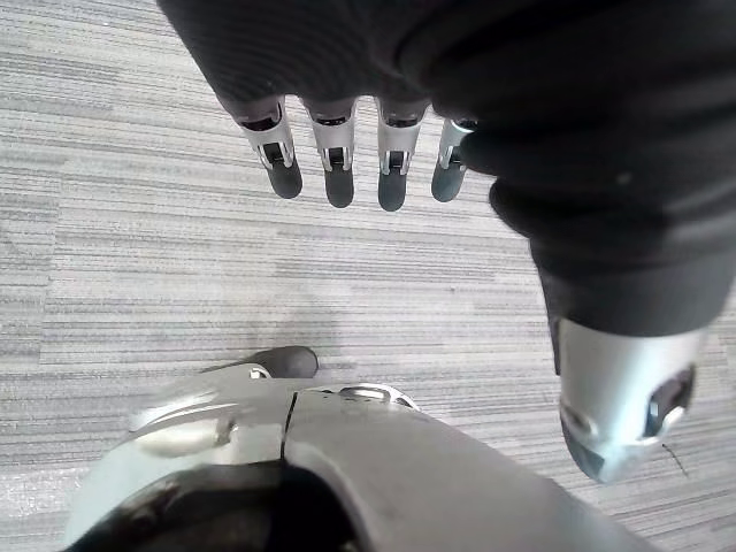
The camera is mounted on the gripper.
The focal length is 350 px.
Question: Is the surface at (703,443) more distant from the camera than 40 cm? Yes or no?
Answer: Yes

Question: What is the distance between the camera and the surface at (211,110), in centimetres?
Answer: 54.2 cm

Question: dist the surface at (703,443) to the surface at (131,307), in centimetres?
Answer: 120.1 cm

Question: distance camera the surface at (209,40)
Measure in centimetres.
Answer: 7.1 cm

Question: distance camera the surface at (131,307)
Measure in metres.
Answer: 0.492 m

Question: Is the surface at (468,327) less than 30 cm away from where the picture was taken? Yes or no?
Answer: No

